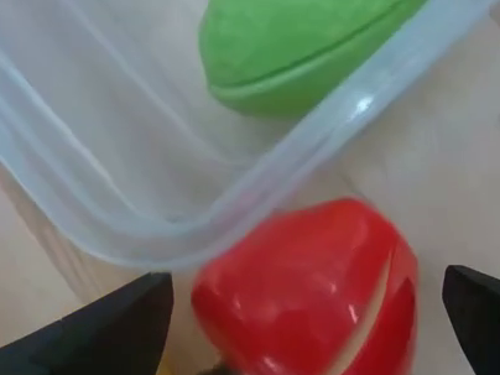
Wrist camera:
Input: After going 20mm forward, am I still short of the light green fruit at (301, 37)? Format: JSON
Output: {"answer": false}
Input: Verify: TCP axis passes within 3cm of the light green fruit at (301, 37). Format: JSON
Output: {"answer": false}
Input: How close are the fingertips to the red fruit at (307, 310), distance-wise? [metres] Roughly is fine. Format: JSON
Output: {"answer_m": 0.02}
